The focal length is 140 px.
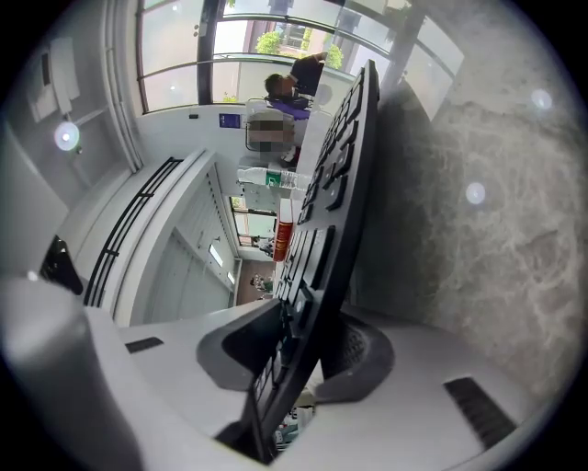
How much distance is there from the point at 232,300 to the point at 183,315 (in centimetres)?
237.4

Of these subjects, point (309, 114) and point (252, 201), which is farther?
point (252, 201)

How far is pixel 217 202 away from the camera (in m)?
3.982

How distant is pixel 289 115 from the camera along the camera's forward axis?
197.3 cm

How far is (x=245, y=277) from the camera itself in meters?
4.967

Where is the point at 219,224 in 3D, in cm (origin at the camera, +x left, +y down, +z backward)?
(259.2, -30.6, -434.0)

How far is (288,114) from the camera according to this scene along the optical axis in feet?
6.443

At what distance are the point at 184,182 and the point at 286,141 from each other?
2.053 metres

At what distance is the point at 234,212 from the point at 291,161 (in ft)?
9.742

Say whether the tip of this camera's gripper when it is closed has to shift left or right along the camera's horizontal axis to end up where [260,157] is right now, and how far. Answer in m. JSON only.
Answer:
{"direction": "left", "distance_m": 0.791}

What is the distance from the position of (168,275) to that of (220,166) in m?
2.752

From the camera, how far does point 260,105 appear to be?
1.848 metres

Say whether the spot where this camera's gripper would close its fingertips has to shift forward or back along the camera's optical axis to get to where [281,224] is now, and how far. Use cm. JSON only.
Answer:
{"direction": "forward", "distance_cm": 41.1}

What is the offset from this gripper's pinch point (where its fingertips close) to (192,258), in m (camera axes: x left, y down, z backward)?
(2.502, 0.551, -2.790)

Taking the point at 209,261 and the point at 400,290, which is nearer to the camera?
the point at 400,290

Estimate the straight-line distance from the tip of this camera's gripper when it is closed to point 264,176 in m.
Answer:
0.480

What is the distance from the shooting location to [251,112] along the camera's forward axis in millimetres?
1949

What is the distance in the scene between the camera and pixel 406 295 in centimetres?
6.5

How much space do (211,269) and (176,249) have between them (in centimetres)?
158.9

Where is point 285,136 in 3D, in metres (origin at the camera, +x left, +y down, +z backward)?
(0.201, -1.782, -2.273)

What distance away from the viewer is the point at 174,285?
7.168ft

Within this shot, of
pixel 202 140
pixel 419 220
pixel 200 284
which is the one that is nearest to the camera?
pixel 419 220

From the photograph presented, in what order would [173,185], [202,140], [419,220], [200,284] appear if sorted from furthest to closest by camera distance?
[200,284] → [202,140] → [173,185] → [419,220]

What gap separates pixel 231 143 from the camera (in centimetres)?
260.9

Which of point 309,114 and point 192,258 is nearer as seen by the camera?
point 309,114

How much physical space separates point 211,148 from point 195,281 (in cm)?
326.5

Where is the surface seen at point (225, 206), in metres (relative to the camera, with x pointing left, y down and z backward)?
(2.296, -0.865, -4.213)
